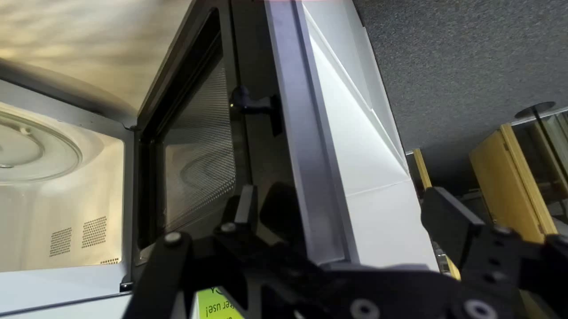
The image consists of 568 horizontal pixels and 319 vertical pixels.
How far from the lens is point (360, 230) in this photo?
1.313m

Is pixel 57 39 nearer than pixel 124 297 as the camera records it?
Yes

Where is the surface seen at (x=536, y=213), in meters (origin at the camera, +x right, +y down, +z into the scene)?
(2.937, 0.622, 3.477)

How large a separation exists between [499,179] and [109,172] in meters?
4.638

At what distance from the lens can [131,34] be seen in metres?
0.320

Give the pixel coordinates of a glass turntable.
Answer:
[26,145]

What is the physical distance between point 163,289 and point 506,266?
10.0 cm

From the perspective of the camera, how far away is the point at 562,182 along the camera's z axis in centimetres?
362.2

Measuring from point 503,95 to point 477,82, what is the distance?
1.826 ft

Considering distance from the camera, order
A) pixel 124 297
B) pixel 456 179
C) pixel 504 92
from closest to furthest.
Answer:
pixel 124 297 < pixel 504 92 < pixel 456 179

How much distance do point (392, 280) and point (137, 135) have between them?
445 mm

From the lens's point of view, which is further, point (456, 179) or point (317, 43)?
point (456, 179)

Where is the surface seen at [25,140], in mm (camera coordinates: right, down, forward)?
(-333, -24, 398)

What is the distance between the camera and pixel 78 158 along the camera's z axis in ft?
1.483

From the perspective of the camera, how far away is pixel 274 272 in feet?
0.289

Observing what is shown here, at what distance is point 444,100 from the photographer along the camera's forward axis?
2715 millimetres

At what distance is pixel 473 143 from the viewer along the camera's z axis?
4060 mm

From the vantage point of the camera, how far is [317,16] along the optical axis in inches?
18.07
